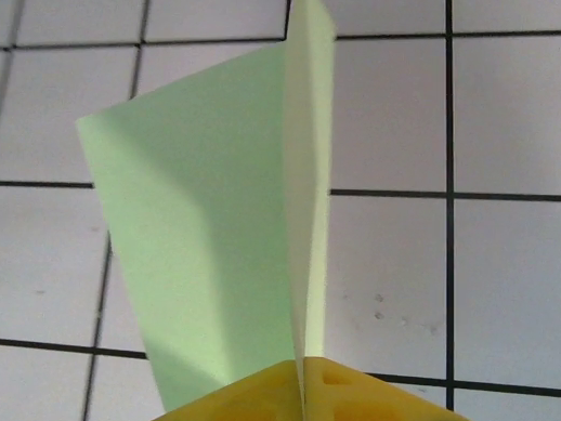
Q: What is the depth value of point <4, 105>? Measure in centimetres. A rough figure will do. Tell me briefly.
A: The z-distance from the camera to point <4, 105> is 30 centimetres.
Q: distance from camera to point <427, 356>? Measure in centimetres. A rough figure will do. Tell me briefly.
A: The distance between the lens and point <427, 356> is 22 centimetres.
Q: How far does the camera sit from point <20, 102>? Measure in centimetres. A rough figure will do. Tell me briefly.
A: In this image, the depth of point <20, 102> is roughly 30 centimetres.
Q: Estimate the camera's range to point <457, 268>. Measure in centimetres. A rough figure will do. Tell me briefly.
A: The camera sees point <457, 268> at a depth of 23 centimetres.
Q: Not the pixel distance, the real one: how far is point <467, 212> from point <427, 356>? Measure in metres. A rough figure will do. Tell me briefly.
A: The estimated distance from point <427, 356> to point <467, 212> is 0.08 metres.
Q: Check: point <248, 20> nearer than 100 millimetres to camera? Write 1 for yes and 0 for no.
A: 0
